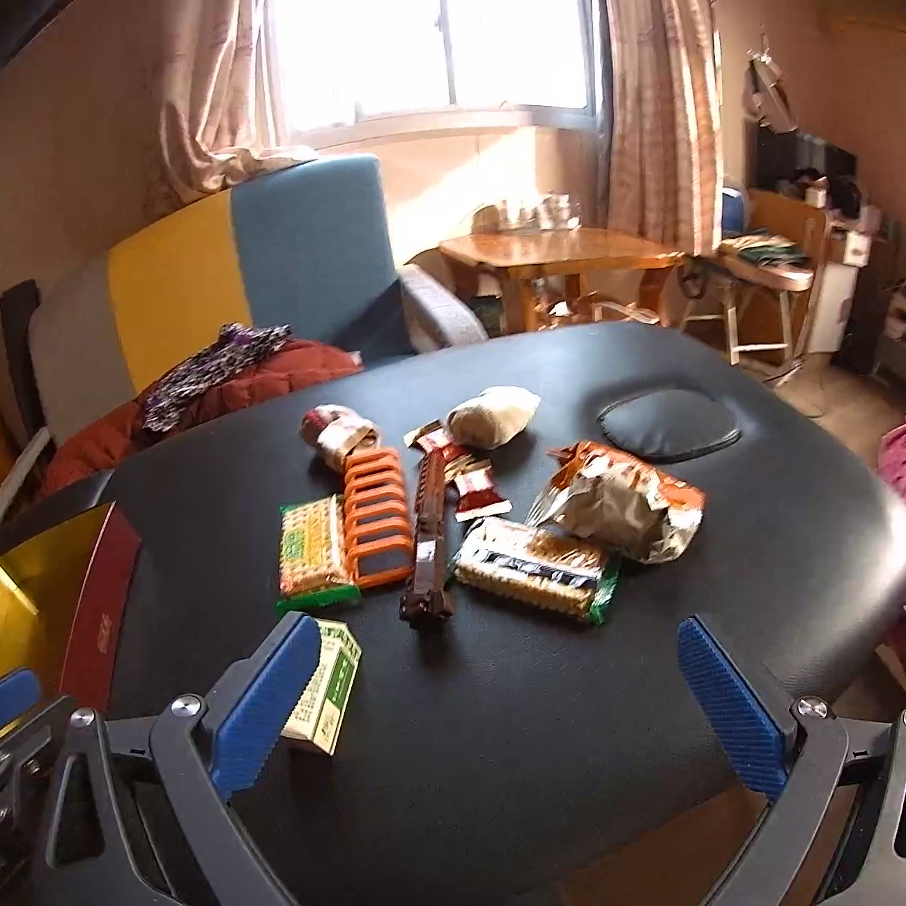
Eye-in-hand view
<question>A gripper starting at the camera moves straight at a fixed speed. Which of the brown snack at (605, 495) or the round padded dimple takes more time to reach?</question>
<answer>The round padded dimple</answer>
<question>To tow the brown snack further from the centre of the photo, which side of it should the rope be tied to, left or right?</question>
<answer>Right</answer>
<question>Want the round padded dimple closer to the image centre? Push it from which side, right or left?</question>
<answer>Right</answer>
<question>If a portrait-mode effect kept the foreground crisp and blurred the background, which of the round padded dimple or the brown snack would end up sharper?</question>
<answer>The brown snack</answer>
